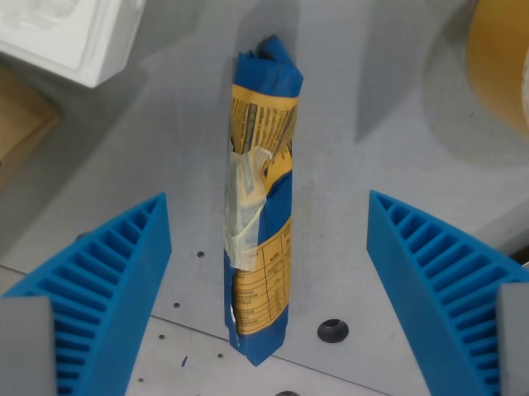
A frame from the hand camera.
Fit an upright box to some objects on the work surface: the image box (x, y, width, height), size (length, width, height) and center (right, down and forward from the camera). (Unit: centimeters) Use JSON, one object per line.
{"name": "blue and yellow wrapper", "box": [224, 36, 79, 329], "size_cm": [14.7, 3.1, 3.8], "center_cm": [-0.3, 0.6, 22.8]}

